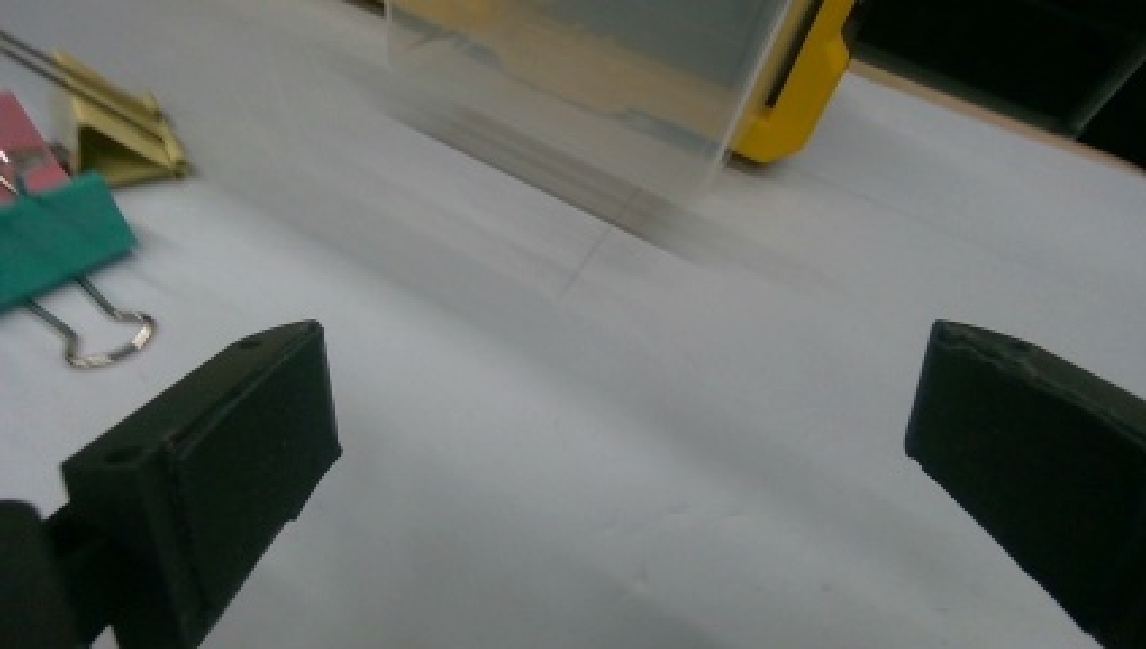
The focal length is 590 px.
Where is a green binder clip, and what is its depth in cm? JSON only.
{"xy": [66, 233], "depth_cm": 13.4}
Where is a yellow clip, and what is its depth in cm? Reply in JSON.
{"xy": [128, 147], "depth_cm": 16.9}
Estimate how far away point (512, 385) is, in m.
0.148
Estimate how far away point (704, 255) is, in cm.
20.0
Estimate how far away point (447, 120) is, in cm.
22.6
